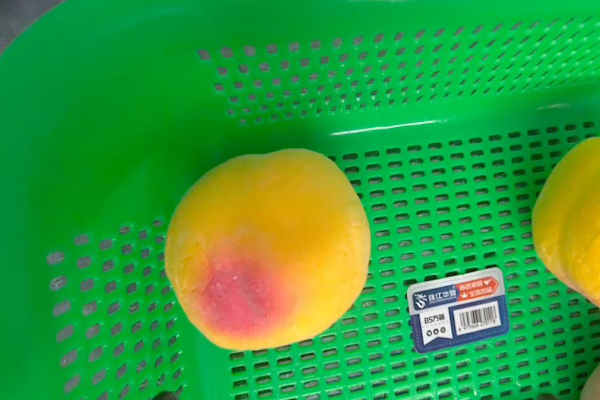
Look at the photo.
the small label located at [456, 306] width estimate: 3 centimetres
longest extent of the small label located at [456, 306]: 5 centimetres
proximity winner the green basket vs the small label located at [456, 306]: the green basket
